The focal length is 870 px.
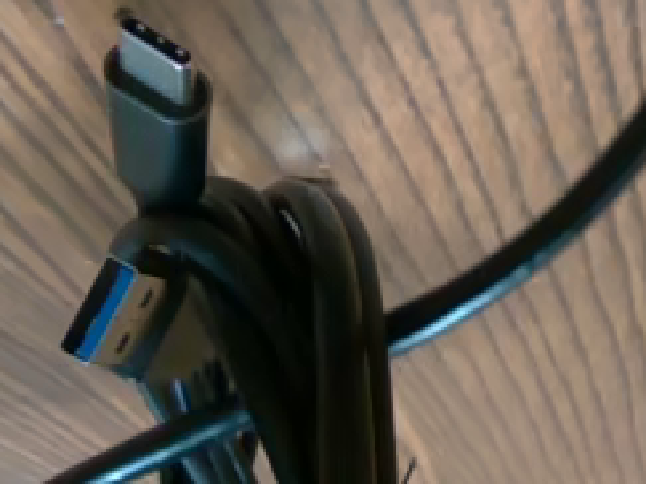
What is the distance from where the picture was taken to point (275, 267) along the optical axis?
0.335 feet

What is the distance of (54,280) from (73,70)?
0.211 ft

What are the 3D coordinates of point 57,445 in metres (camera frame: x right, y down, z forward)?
(-0.081, 0.062, 0.267)

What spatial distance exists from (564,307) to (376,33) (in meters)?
0.136

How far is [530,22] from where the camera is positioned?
0.155 metres

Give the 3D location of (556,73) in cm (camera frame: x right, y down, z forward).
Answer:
(4.6, -3.3, 16.8)

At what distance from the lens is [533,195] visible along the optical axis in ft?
0.663

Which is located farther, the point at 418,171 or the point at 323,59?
the point at 418,171

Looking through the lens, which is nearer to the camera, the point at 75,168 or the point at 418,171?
the point at 75,168

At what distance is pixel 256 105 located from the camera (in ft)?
0.523

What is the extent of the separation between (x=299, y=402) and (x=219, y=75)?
0.076 m

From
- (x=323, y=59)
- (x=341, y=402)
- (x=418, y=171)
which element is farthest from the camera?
(x=418, y=171)

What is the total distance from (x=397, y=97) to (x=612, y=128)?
5.4cm

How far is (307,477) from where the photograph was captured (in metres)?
0.089

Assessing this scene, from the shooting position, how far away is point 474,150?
0.184 meters

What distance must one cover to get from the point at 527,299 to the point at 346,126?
0.342 feet

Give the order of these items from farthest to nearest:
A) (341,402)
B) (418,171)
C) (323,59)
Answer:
(418,171) → (323,59) → (341,402)

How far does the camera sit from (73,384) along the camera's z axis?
23.7 centimetres

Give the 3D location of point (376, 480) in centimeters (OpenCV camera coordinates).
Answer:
(0.5, 2.3, 8.5)

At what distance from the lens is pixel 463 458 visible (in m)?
0.363

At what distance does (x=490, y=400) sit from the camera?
0.312 metres

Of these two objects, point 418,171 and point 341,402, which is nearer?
point 341,402

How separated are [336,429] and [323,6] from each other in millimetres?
80
